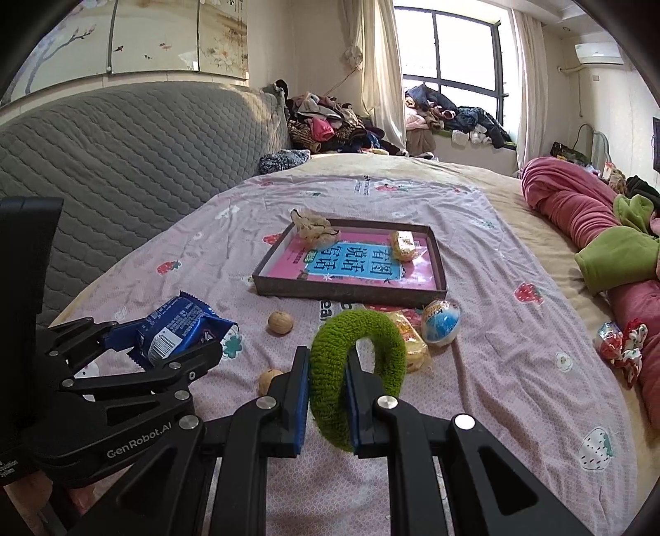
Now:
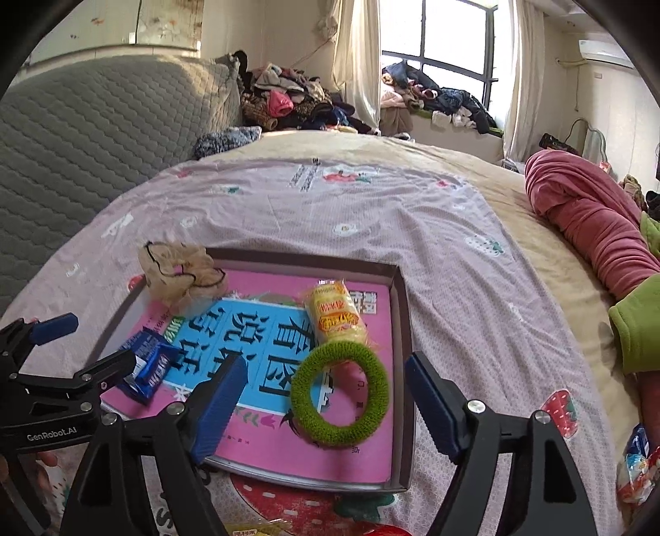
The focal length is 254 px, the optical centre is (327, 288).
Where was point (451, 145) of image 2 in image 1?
[469, 161]
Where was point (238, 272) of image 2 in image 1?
[342, 232]
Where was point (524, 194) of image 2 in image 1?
[522, 195]
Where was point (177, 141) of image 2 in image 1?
[246, 159]
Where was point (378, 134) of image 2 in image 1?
[406, 155]
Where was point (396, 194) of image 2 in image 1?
[425, 197]
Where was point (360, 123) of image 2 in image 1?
[390, 145]
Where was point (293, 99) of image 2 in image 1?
[332, 125]
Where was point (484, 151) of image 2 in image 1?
[500, 165]
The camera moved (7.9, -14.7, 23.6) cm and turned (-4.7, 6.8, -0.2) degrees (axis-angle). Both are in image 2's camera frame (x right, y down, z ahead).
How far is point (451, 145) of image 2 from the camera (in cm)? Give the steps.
Same point in image 1: (469, 161)
Lens distortion: too large to triangulate
Depth by eye ≈ 205.7 cm
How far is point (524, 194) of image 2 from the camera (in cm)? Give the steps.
Same point in image 1: (522, 195)
Lens distortion: too large to triangulate
Depth by eye ≈ 69.6 cm
